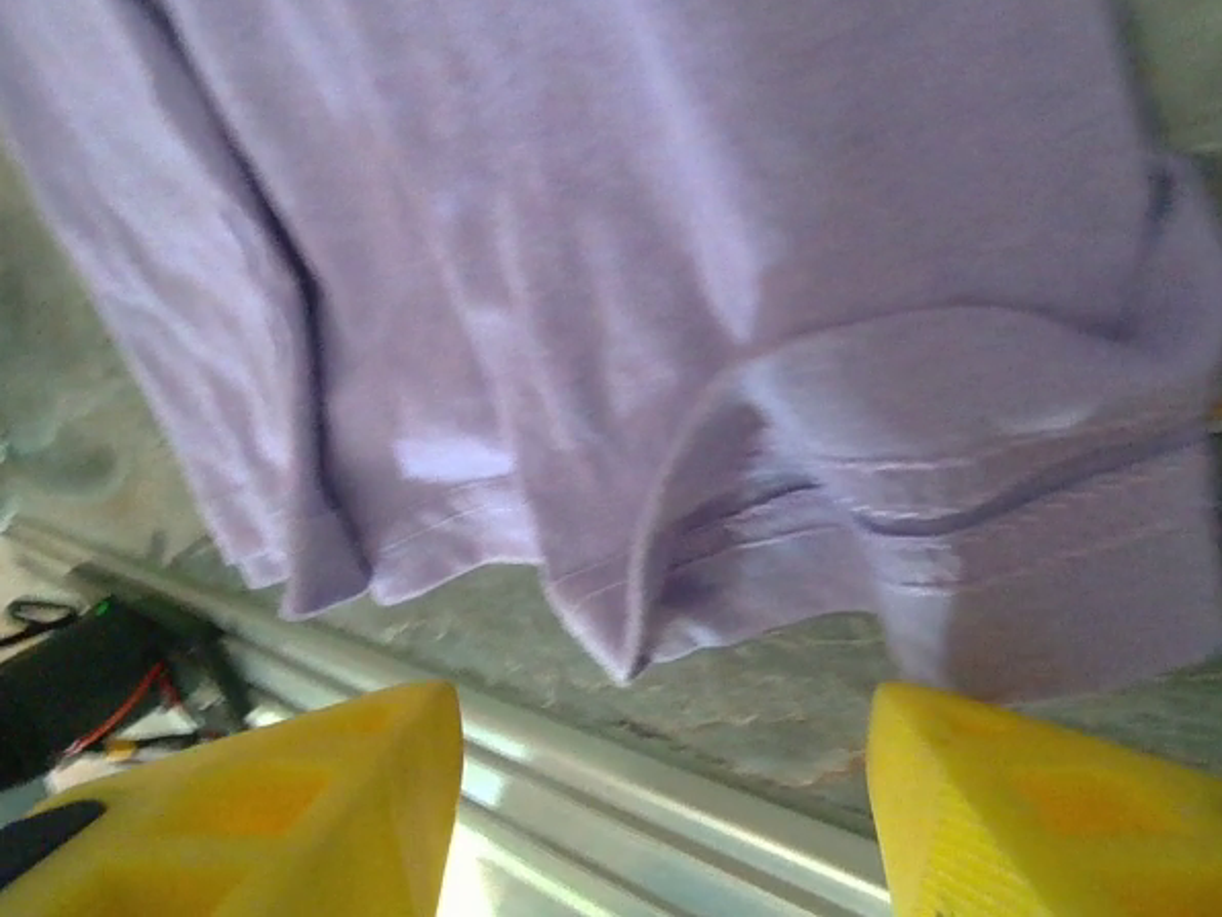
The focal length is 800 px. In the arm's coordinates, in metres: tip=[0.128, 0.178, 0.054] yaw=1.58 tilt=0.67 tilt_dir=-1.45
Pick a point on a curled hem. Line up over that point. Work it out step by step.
Curled hem: pixel (677, 548)
Going straight down, the gripper lands at: (835, 543)
Error right in the picture ≈ -0.025 m
Error up in the picture ≈ -0.009 m
Picture right, in the arm's axes = (cos(yaw), sin(yaw)) = (cos(1.58), sin(1.58)) = (-0.009, 1.000)
Picture up, in the arm's axes = (-sin(yaw), cos(yaw)) = (-1.000, -0.009)
Move = error right × picture right + error up × picture up = -0.025 × (-0.009, 1.000) + (-0.009) × (-1.000, -0.009) = (0.009, -0.025) m
New position = tip + move = (0.128, 0.178) + (0.009, -0.025) = (0.137, 0.153) m
Length of the move = √(0.009² + (-0.025)²) = 0.027 m
Lined up to begin with (within 0.02 m)? 0.027 ≥ 0.02, so no
